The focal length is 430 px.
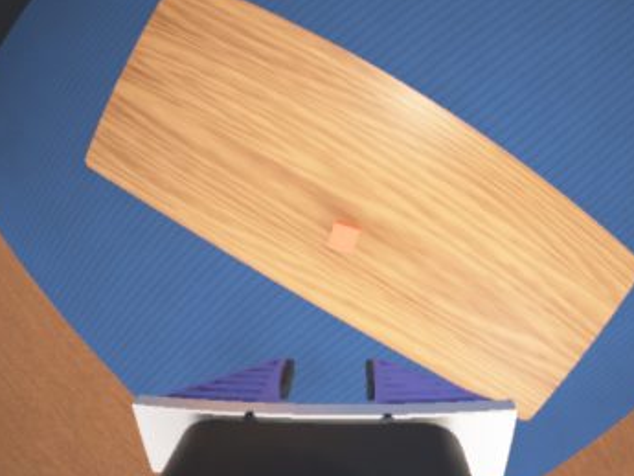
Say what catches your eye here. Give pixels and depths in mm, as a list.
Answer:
- cube [344, 236]: 428 mm

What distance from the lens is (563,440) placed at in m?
0.469

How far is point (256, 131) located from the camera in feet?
1.463

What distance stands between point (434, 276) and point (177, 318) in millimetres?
310

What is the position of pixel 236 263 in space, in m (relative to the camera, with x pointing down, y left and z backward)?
(0.028, 0.092, -0.480)

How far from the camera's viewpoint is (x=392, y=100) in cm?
42.1

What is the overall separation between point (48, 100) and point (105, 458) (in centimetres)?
146.7

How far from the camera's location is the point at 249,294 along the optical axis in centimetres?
48.6

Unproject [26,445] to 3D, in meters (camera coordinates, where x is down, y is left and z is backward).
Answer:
(0.874, 1.343, -1.475)

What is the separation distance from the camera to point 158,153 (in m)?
0.465

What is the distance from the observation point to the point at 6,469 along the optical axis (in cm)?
155.6

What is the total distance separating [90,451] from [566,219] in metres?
1.764

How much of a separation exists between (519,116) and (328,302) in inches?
11.44

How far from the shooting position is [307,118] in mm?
436

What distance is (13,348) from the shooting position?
135.8 cm
